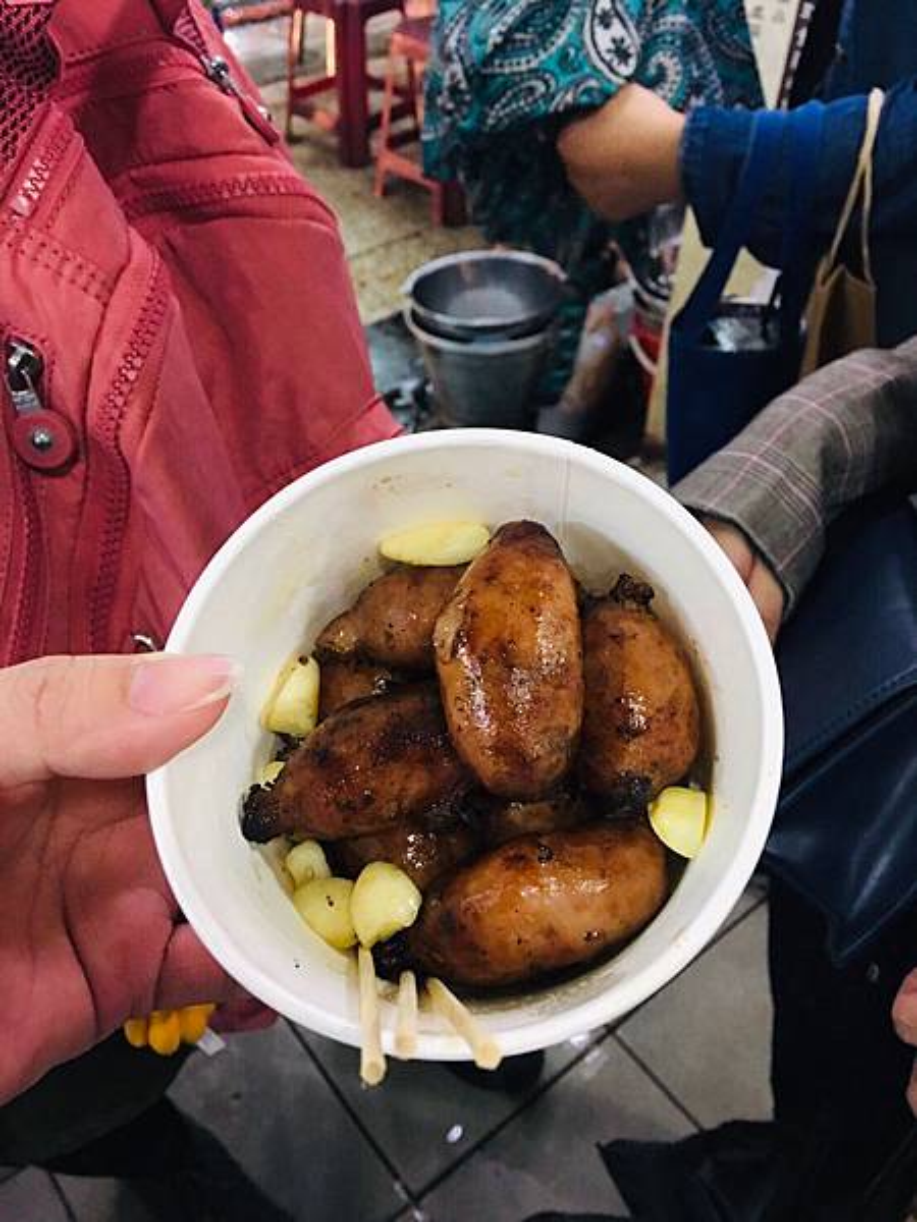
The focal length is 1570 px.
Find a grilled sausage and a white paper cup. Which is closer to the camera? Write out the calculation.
Grilled sausage: at (514, 662), depth ≈ 28.2 cm
White paper cup: at (327, 577), depth ≈ 31.2 cm
Compare the depths: 28.2 < 31.2
Closer: grilled sausage
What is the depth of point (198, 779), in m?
0.286
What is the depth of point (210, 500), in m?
0.338
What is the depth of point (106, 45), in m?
0.315
